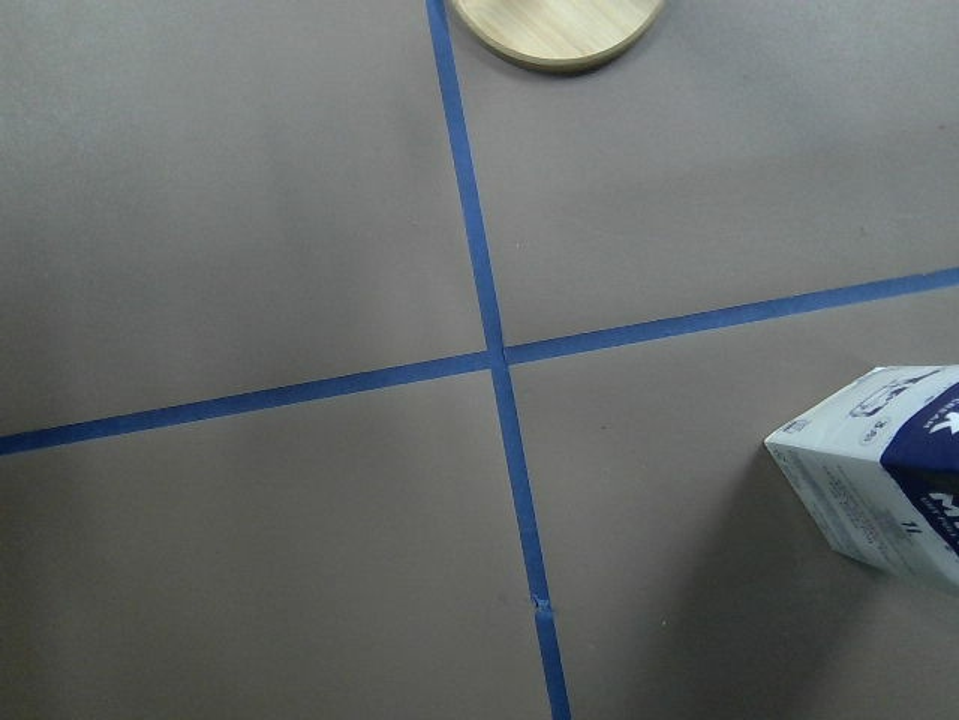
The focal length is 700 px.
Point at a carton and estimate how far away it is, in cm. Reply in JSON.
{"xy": [871, 458], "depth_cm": 27.0}
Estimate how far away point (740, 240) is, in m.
0.371
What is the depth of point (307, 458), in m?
0.368
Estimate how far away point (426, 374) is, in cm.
36.9
